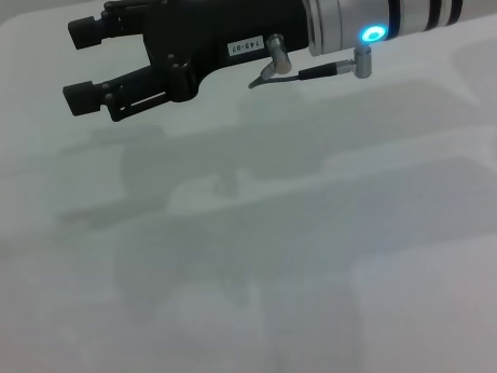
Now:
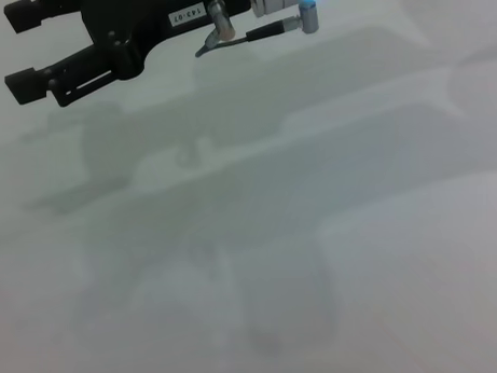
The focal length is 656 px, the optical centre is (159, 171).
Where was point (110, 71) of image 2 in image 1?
[164, 92]
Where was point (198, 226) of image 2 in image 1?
[230, 256]
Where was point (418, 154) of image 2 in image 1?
[459, 209]
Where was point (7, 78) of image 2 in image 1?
[65, 88]
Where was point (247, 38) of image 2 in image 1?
[299, 76]
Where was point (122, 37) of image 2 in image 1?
[180, 60]
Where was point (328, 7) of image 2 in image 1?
[380, 56]
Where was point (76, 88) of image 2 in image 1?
[130, 105]
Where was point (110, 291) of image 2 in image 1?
[136, 310]
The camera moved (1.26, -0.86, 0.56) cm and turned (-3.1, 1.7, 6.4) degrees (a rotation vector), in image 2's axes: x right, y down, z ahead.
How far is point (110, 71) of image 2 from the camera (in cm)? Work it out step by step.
In image 1: (164, 92)
Lens distortion: small
With the camera's turn undone = (164, 92) rotated by (3.1, -1.7, -6.4) degrees = (134, 57)
Shift in x = 134 − 110 = 24 px
Pixels from centre = 134 − 159 = -25 px
Depth = (focal length × move right − pixels from centre × move ahead) / shift = (656 × 1.26 − (-25) × 0.56) / 24 = (826.56 − (-14)) / 24 = 840.56 / 24 = 35.0 cm
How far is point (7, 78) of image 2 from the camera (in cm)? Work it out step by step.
In image 1: (65, 88)
Lens distortion: small
With the camera's turn undone = (65, 88) rotated by (3.1, -1.7, -6.4) degrees = (33, 64)
Shift in x = 33 − 7 = 26 px
Pixels from centre = 33 − 159 = -126 px
Depth = (focal length × move right − pixels from centre × move ahead) / shift = (656 × 1.26 − (-126) × 0.56) / 26 = (826.56 − (-70.56)) / 26 = 897.12 / 26 = 34.5 cm
